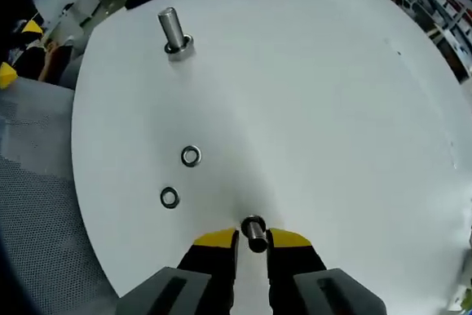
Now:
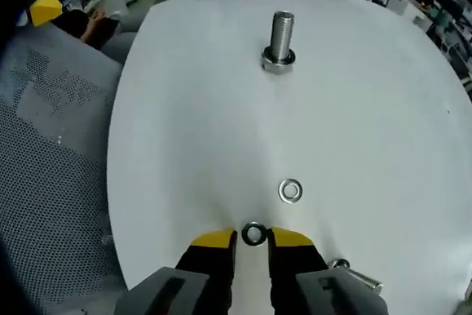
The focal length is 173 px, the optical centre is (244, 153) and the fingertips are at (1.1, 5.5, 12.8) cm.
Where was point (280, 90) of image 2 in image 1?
[182, 74]
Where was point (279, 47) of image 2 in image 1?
[174, 38]
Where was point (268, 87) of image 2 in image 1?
[175, 76]
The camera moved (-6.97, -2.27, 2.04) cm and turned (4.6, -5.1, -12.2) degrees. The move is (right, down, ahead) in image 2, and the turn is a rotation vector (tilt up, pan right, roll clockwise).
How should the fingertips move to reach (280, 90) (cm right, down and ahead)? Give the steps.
Same point in image 1: (182, 74)
Lens distortion: too large to triangulate
Depth ≈ 16.1 cm
Right of the camera ≈ 3.5 cm
Down from the camera ≈ -6.3 cm
From the fingertips = (right, down, depth) - fingertips = (3.5, -6.3, 16.1) - (1.1, 5.5, 12.8) = (2.4, -11.8, 3.3) cm
Between the fingers? no
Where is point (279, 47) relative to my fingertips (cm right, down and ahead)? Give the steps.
Same point in image 1: (174, 38)
Lens distortion: too large to triangulate
Depth ≈ 14.2 cm
Right of the camera ≈ 3.3 cm
Down from the camera ≈ -10.3 cm
From the fingertips = (right, down, depth) - fingertips = (3.3, -10.3, 14.2) - (1.1, 5.5, 12.8) = (2.2, -15.8, 1.4) cm
Between the fingers? no
